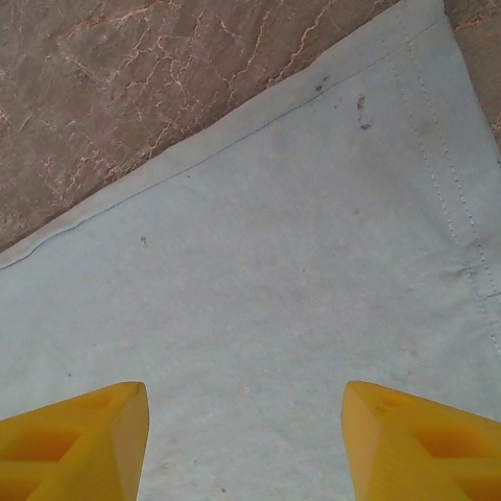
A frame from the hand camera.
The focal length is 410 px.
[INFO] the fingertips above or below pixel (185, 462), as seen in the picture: Above.
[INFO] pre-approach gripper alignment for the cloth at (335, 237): Right: 3 centimetres, up: 1 centimetre.
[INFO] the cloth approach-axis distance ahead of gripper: 7 centimetres.
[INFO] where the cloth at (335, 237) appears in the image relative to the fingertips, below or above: Above.
